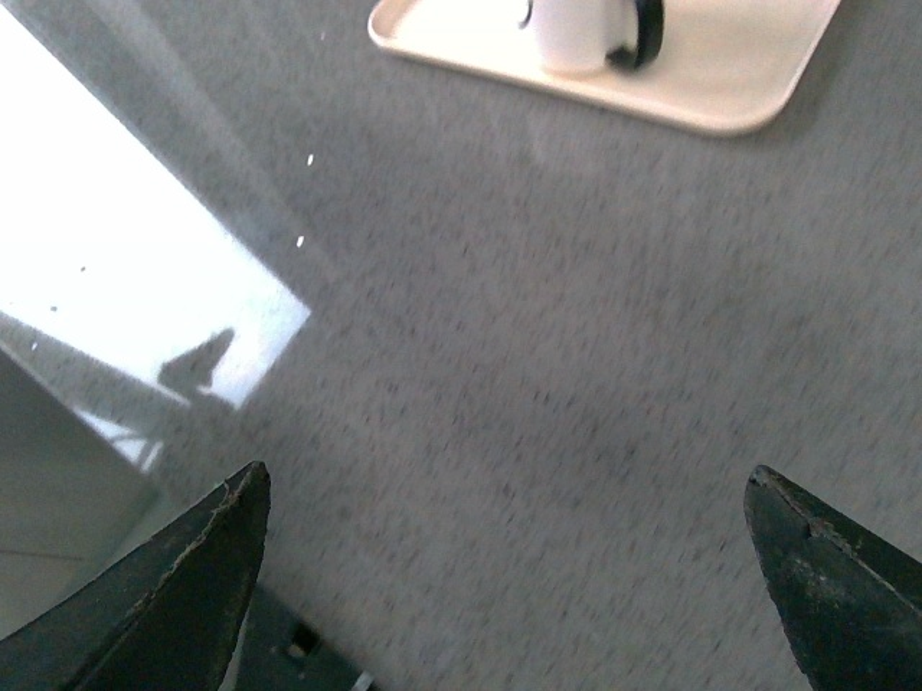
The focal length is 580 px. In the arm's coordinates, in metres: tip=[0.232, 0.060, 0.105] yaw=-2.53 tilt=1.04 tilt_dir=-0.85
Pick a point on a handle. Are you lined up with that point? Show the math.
Handle: pixel (625, 56)
Going straight down, the gripper lands at: (546, 595)
Gap right in the image ~ 0.068 m
Gap up in the image ~ 0.306 m
Image right, in the arm's axes = (cos(yaw), sin(yaw)) = (cos(-2.53), sin(-2.53)) = (-0.819, -0.574)
Image up, in the arm's axes = (-sin(yaw), cos(yaw)) = (0.574, -0.819)
Move = gap right * image right + gap up * image up = 0.068 * (-0.819, -0.574) + 0.306 * (0.574, -0.819) = (0.120, -0.290) m
Goal = tip + move = (0.232, 0.060) + (0.120, -0.290) = (0.352, -0.230) m
Length of the move = sqrt(0.120**2 + (-0.290)**2) = 0.314 m
Lined up (within 0.02 m)? 0.314 >= 0.02, so no
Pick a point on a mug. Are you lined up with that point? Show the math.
Mug: pixel (581, 35)
Going straight down, the gripper lands at: (546, 595)
Gap right in the image ~ 0.041 m
Gap up in the image ~ 0.313 m
Image right, in the arm's axes = (cos(yaw), sin(yaw)) = (cos(-2.53), sin(-2.53)) = (-0.819, -0.574)
Image up, in the arm's axes = (-sin(yaw), cos(yaw)) = (0.574, -0.819)
Move = gap right * image right + gap up * image up = 0.041 * (-0.819, -0.574) + 0.313 * (0.574, -0.819) = (0.146, -0.280) m
Goal = tip + move = (0.232, 0.060) + (0.146, -0.280) = (0.378, -0.220) m
Length of the move = sqrt(0.146**2 + (-0.280)**2) = 0.316 m
Lined up (within 0.02 m)? 0.316 >= 0.02, so no
